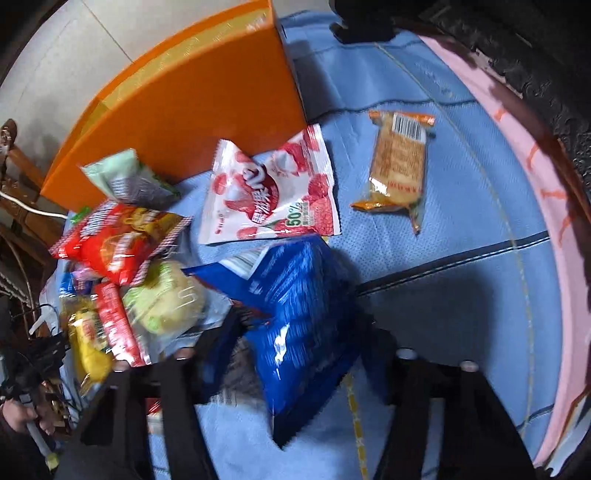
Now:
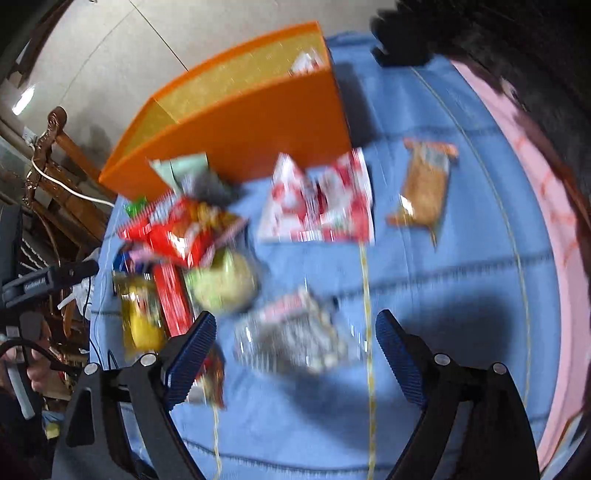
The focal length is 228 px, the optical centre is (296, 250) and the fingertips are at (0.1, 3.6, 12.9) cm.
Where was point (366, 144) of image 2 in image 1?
[324, 119]
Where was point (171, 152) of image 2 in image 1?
[100, 153]
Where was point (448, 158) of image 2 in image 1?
[423, 129]
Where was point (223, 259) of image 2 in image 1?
[160, 271]
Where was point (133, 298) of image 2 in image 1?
[79, 324]
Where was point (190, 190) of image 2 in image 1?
[123, 194]
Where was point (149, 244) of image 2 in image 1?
[87, 262]
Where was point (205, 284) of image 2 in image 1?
[144, 303]
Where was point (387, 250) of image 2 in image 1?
[358, 241]
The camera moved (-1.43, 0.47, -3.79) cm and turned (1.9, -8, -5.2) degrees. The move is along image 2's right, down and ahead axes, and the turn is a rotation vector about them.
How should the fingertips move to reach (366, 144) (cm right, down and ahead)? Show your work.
Same point in image 1: (324, 119)
Lens distortion: too large to triangulate
Depth by eye ≈ 22.6 cm
Right of the camera ≈ 7.8 cm
Down from the camera ≈ -11.9 cm
Offset = (right, down, depth) - fingertips = (7.8, -11.9, 22.6) - (0.1, 3.6, 12.9) = (7.7, -15.5, 9.7) cm
Would the fingertips close on that exact spot? no
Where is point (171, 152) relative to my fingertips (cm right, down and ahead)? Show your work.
Same point in image 1: (100, 153)
Lens distortion: too large to triangulate
Depth by eye ≈ 19.8 cm
Right of the camera ≈ -13.3 cm
Down from the camera ≈ -10.4 cm
Offset = (right, down, depth) - fingertips = (-13.3, -10.4, 19.8) - (0.1, 3.6, 12.9) = (-13.4, -14.0, 6.9) cm
Would the fingertips close on that exact spot? no
